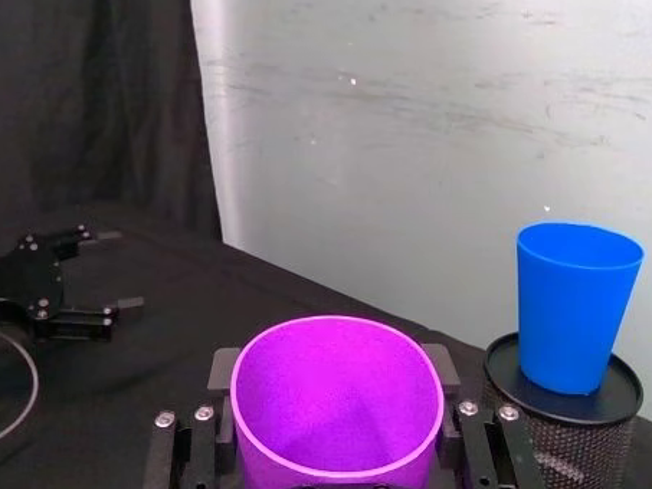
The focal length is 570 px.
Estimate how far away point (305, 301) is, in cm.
60.1
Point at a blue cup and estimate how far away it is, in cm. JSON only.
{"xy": [576, 268], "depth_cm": 28.0}
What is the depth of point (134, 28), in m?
0.964
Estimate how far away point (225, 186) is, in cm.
117.4
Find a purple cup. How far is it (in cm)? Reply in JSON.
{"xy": [337, 396], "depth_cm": 16.6}
